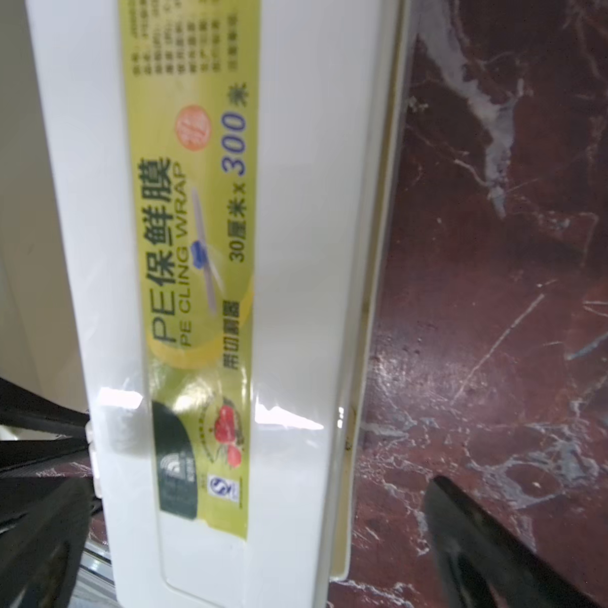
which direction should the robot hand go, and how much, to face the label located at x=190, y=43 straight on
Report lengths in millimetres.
left: 14 mm, up: 100 mm
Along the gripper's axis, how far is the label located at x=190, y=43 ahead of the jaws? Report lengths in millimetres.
19 mm
